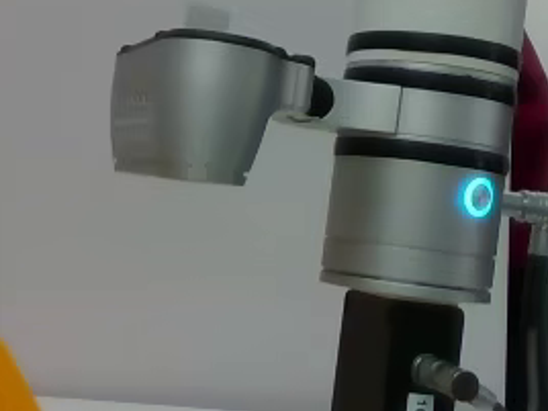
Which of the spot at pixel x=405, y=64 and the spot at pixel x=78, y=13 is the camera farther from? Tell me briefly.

Looks like the spot at pixel x=78, y=13.

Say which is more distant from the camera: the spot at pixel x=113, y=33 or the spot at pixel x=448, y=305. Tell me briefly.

Looks like the spot at pixel x=113, y=33.

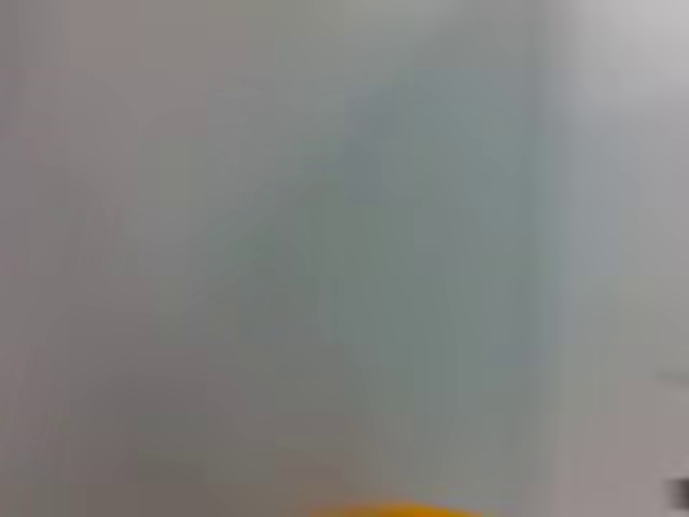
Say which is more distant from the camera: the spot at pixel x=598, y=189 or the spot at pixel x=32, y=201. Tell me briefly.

Looks like the spot at pixel x=598, y=189.

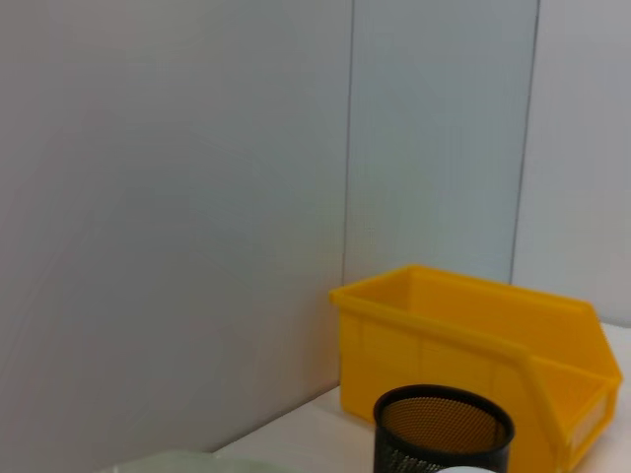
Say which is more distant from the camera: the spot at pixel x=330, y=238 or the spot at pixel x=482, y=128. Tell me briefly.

Looks like the spot at pixel x=482, y=128.

